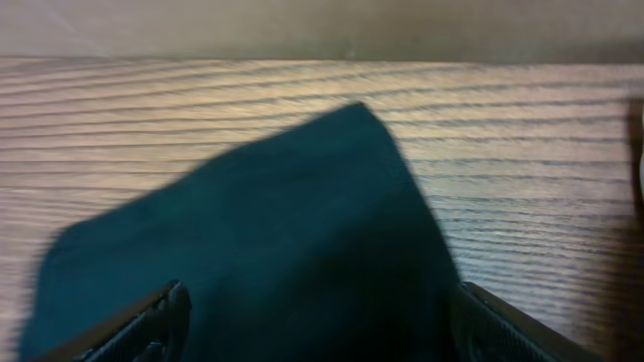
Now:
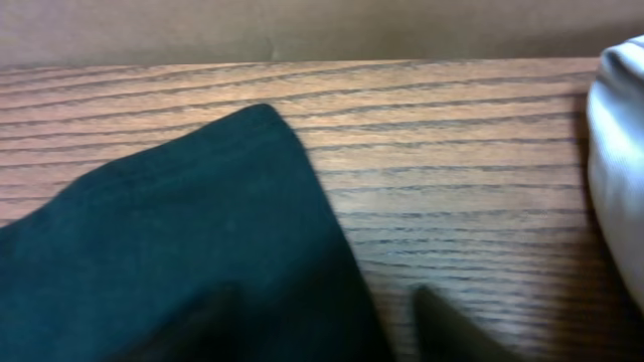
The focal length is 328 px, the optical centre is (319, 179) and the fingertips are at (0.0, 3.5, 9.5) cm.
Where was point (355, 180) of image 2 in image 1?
[431, 168]
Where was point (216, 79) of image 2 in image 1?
[303, 75]
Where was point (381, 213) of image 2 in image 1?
[454, 197]
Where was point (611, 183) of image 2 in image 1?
out of view
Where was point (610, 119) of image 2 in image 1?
out of view
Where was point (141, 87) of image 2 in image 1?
[237, 80]
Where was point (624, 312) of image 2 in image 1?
out of view
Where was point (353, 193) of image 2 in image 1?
[430, 179]
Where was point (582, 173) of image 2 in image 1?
[632, 170]
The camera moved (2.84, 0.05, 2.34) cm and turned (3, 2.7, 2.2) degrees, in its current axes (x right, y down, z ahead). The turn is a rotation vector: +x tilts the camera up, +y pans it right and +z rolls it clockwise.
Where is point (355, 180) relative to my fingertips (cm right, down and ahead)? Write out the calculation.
Same point in image 1: (431, 168)
Lens distortion: small
Without the rotation = (431, 168) rotated by (-3, -2.7, -2.2) degrees = (414, 181)
Disparity in x = 414 - 355 = 59 px
Pixels from centre = 414 - 319 = 95 px
Depth = (focal length · move right - pixels from centre · move ahead) / disparity = (328 · 2.84 - 95 · 2.34) / 59 = (931.52 - 222.3) / 59 = 709.22 / 59 = 12.0 cm
Right of the camera = (x - centre x) · depth / focal length = (355 - 319) · 12.0 / 328 = 1.3 cm
Down from the camera = (y - centre y) · depth / focal length = (180 - 179) · 12.0 / 328 = 0.0 cm
Offset = (right, down, depth) - fingertips = (1.3, 0.0, 12.0) - (0.0, 3.5, 9.5) = (1.3, -3.5, 2.5) cm
Between the fingers? no
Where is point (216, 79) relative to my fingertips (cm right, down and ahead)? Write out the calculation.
Same point in image 1: (303, 75)
Lens distortion: small
Without the rotation = (303, 75) rotated by (-3, -2.7, -2.2) degrees = (284, 94)
Disparity in x = 284 - 216 = 68 px
Pixels from centre = 284 - 319 = -35 px
Depth = (focal length · move right - pixels from centre · move ahead) / disparity = (328 · 2.84 - (-35) · 2.34) / 68 = (931.52 - (-81.9)) / 68 = 1013.42 / 68 = 14.9 cm
Right of the camera = (x - centre x) · depth / focal length = (216 - 319) · 14.9 / 328 = -4.7 cm
Down from the camera = (y - centre y) · depth / focal length = (79 - 179) · 14.9 / 328 = -4.5 cm
Offset = (right, down, depth) - fingertips = (-4.7, -4.5, 14.9) - (0.0, 3.5, 9.5) = (-4.7, -8.0, 5.4) cm
Between the fingers? no
